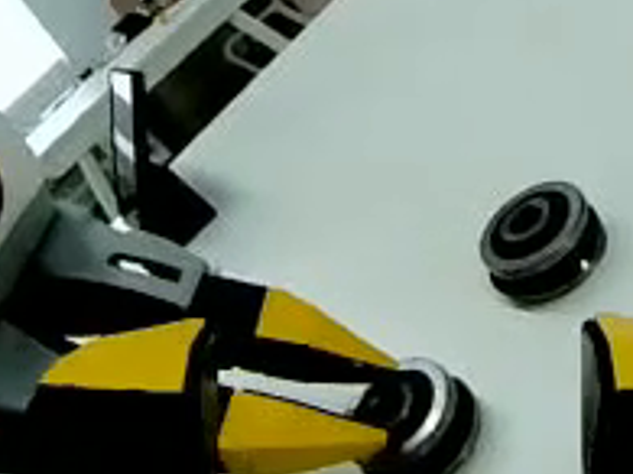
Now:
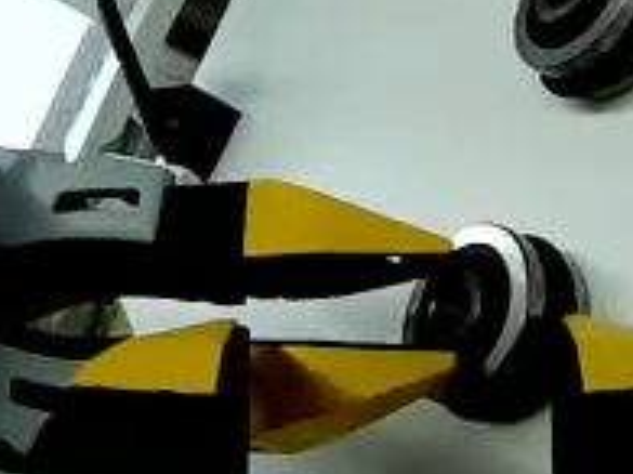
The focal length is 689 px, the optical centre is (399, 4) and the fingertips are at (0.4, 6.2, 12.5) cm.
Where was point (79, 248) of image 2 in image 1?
[122, 294]
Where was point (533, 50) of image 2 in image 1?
[491, 255]
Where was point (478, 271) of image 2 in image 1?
[412, 387]
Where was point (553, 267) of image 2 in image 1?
[465, 400]
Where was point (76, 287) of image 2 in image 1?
[116, 324]
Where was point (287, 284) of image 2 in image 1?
[274, 365]
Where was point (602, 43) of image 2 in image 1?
[539, 266]
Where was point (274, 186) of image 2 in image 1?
[282, 295]
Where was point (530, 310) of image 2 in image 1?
[442, 420]
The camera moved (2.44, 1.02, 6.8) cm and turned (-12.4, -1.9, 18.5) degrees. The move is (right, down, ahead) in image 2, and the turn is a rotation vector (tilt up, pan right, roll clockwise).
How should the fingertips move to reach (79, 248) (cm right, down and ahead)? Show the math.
In image 1: (122, 294)
Lens distortion: too large to triangulate
Depth ~ 14.4 cm
Right of the camera ~ -7.6 cm
Down from the camera ~ 5.8 cm
Offset = (right, down, depth) - fingertips = (-7.6, 5.8, 14.4) - (0.4, 6.2, 12.5) = (-8.0, -0.4, 1.9) cm
Between the fingers? no
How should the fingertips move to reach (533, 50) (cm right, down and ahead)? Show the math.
In image 1: (491, 255)
Lens distortion: too large to triangulate
Depth ~ 16.5 cm
Right of the camera = (x - centre x) * depth / focal length = (533 - 399) * 16.5 / 689 = 3.2 cm
Down from the camera = (y - centre y) * depth / focal length = (50 - 4) * 16.5 / 689 = 1.1 cm
Offset = (right, down, depth) - fingertips = (3.2, 1.1, 16.5) - (0.4, 6.2, 12.5) = (2.8, -5.1, 4.0) cm
Between the fingers? no
